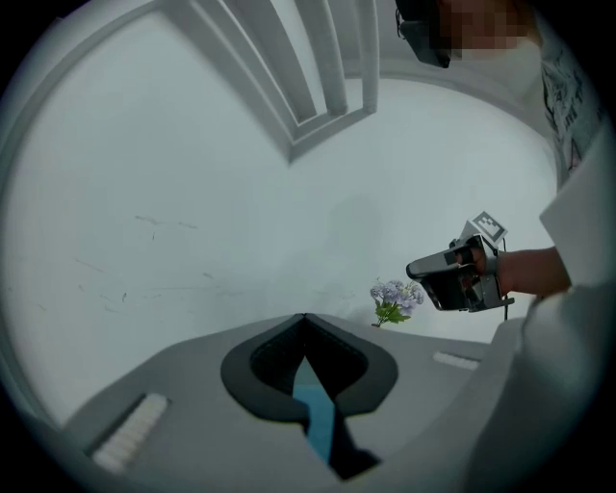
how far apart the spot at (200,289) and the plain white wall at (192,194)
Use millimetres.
About 285 mm.
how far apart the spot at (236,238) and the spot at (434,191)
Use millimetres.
About 962 mm.
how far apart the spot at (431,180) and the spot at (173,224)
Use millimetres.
About 1081 mm.
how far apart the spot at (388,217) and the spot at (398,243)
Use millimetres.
About 135 mm.
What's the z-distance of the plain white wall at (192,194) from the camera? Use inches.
About 13.1 in.
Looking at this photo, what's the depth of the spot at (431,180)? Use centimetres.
About 59.2 cm.
